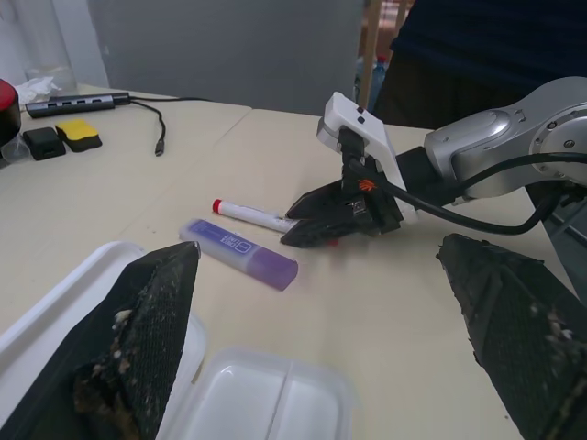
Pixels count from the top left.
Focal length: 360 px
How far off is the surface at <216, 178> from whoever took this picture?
roughly 0.40 m

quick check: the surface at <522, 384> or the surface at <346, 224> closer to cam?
the surface at <522, 384>

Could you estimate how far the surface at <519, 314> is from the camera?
roughly 0.07 m

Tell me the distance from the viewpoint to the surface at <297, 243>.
roughly 0.31 m

